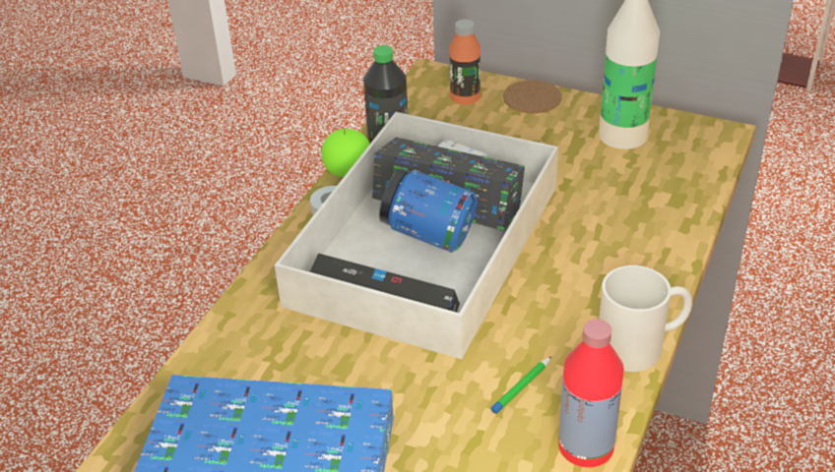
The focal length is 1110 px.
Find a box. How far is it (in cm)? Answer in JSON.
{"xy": [459, 171], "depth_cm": 154.7}
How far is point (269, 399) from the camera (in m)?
1.29
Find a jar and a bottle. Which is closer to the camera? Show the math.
Jar: at (427, 208), depth ≈ 145.8 cm
Bottle: at (465, 64), depth ≈ 179.2 cm
Depths: 145.8 < 179.2
Closer to the camera: jar
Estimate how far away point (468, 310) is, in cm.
137.2
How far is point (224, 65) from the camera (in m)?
3.43
